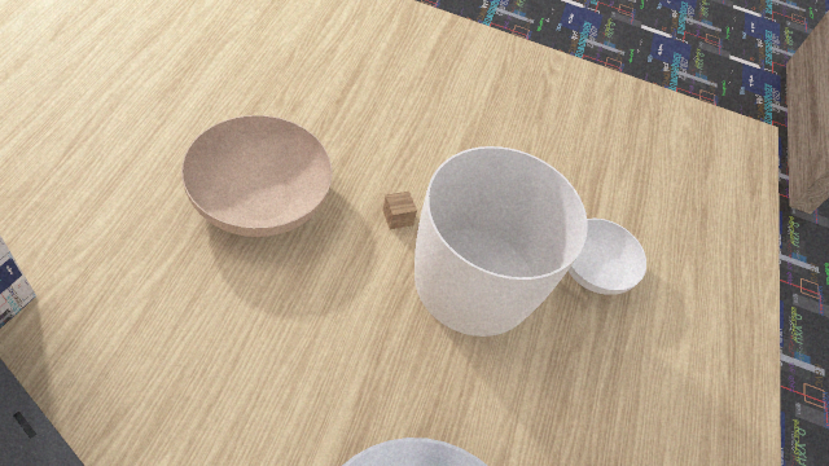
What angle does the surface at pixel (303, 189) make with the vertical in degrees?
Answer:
62
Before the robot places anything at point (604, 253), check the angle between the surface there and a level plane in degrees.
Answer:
1
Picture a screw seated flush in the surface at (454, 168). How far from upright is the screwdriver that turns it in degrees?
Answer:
89
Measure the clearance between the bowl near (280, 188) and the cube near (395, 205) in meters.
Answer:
0.058
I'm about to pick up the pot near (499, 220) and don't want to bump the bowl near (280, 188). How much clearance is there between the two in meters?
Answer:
0.098
